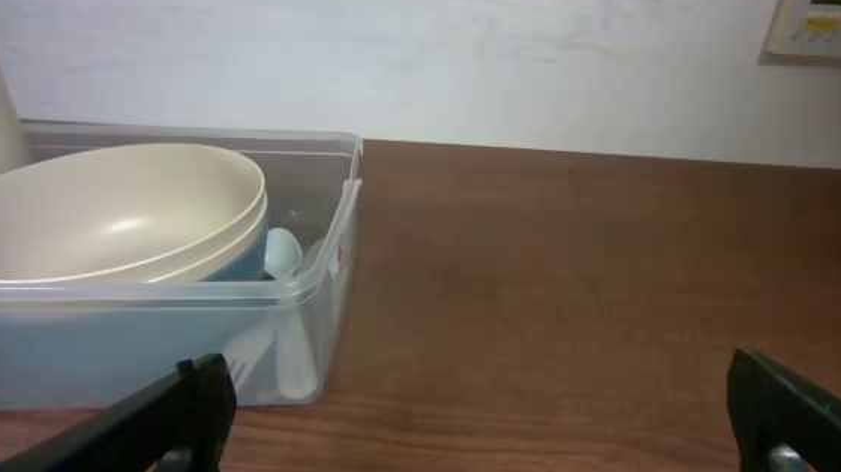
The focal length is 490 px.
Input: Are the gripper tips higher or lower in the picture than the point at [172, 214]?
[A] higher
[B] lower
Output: B
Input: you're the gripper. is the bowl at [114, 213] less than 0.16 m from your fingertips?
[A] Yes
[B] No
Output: B
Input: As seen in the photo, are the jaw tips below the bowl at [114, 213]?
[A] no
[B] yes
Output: B
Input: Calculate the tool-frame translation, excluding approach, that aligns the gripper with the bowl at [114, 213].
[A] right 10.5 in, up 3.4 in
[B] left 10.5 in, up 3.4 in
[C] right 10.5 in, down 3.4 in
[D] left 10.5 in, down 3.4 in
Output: D
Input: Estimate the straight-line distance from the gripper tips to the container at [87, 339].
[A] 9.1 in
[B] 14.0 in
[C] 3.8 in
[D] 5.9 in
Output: A
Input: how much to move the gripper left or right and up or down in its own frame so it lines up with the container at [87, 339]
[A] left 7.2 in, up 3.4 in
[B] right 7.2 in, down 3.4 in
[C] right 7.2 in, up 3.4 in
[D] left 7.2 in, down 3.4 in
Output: D
